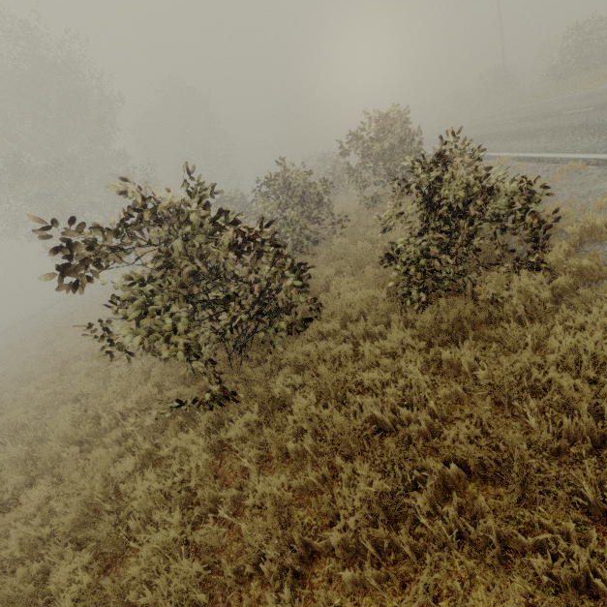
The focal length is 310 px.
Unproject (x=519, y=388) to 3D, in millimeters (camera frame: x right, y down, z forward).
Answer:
(2167, 855, 3112)

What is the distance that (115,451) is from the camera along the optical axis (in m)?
5.33

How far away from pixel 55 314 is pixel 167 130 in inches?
1037

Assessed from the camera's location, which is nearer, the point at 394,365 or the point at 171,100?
the point at 394,365

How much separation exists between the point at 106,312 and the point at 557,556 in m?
19.7

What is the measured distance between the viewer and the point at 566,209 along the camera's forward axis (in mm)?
6152

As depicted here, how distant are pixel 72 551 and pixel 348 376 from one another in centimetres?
419

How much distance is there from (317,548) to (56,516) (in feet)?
14.1

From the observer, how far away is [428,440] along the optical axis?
11.5 feet

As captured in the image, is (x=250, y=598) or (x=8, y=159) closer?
(x=250, y=598)

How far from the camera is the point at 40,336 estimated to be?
65.8ft

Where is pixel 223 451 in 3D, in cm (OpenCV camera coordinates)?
(-122, 225, 469)

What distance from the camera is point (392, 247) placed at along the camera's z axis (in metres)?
5.50

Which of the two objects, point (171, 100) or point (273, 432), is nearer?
point (273, 432)

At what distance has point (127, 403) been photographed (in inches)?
250

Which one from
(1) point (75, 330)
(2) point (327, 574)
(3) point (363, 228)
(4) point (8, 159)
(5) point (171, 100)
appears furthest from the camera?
(5) point (171, 100)

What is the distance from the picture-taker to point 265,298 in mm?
5931

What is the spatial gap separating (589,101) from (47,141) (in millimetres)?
32936

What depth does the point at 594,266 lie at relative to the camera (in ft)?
14.0

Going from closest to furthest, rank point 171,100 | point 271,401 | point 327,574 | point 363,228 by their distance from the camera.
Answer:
1. point 327,574
2. point 271,401
3. point 363,228
4. point 171,100
